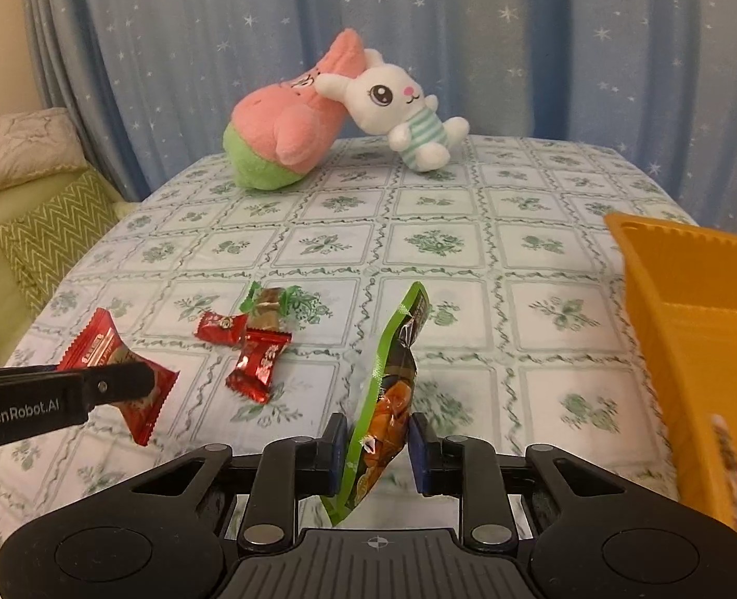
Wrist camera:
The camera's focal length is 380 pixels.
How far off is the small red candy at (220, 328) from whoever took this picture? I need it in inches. 10.4
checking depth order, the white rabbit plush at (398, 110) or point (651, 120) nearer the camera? white rabbit plush at (398, 110)
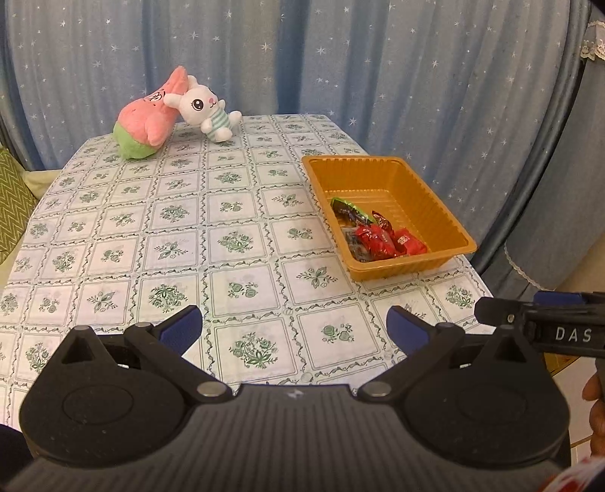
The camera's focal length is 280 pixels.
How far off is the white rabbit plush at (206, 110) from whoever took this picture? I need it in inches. 22.6
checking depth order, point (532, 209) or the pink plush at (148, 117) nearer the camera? pink plush at (148, 117)
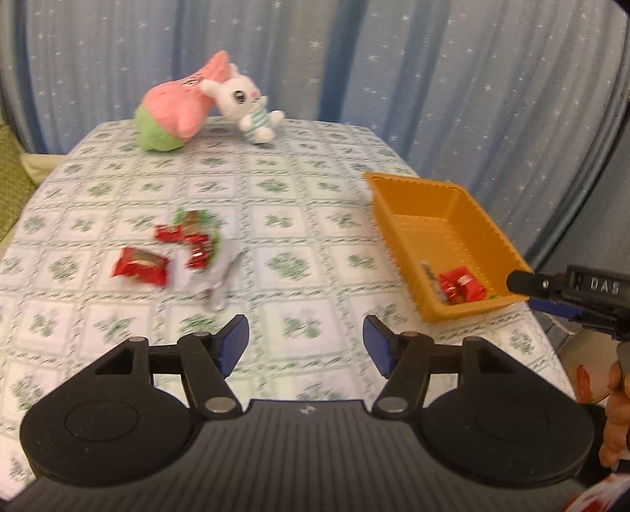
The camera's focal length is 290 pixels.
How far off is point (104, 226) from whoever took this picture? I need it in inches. 13.5
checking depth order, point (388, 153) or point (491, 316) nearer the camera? point (491, 316)
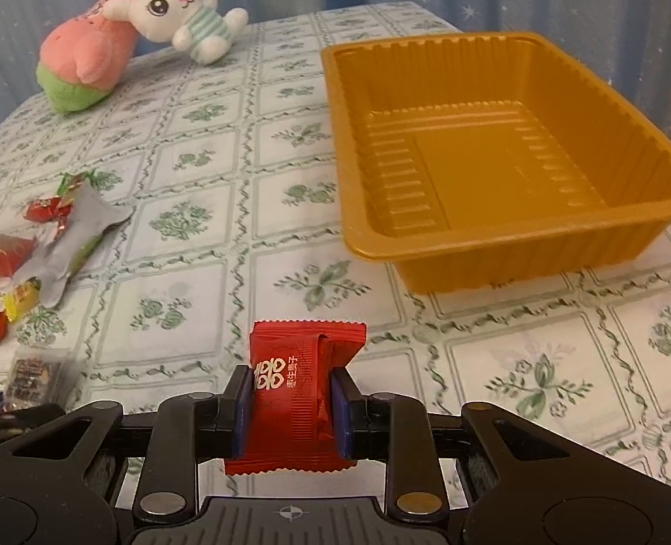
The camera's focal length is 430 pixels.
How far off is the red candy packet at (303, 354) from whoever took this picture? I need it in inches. 5.3
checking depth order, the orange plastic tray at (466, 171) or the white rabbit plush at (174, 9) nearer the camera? orange plastic tray
